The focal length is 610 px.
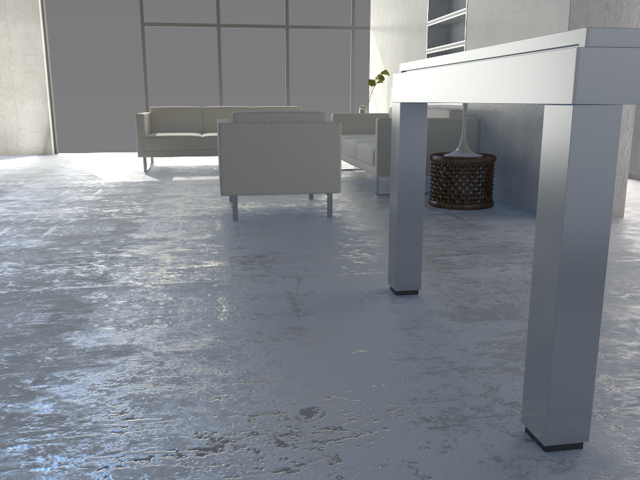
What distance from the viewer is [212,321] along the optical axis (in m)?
2.06

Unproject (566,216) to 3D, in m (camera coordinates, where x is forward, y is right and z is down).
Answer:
(1.18, 0.47, -0.05)

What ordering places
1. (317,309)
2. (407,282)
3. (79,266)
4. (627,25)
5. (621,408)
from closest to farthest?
(621,408) → (317,309) → (407,282) → (79,266) → (627,25)

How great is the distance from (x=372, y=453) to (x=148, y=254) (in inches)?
76.4

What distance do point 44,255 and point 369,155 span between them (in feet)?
8.67

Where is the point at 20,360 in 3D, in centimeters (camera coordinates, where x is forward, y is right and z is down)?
(175, -85, 34)

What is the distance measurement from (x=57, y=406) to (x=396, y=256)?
1269mm

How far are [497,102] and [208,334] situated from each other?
3.66 feet

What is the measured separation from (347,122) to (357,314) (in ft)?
14.7

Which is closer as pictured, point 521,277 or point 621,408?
point 621,408

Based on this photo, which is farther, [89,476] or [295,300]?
[295,300]

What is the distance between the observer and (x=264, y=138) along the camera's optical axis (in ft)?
12.1

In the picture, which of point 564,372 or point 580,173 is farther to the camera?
point 564,372

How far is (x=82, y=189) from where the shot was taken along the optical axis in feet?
16.8

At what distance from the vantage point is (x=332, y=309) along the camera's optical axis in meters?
2.18

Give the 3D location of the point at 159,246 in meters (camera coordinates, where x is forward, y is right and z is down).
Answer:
(3.11, -0.81, 0.03)

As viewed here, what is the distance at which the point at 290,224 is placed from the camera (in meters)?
3.68

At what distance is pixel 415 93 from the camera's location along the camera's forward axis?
200 centimetres

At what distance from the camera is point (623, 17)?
3.59 metres

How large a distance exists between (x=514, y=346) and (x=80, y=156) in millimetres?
7379

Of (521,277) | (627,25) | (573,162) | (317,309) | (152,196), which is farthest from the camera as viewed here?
(152,196)

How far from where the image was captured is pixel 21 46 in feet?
26.3

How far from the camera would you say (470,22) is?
4.86m
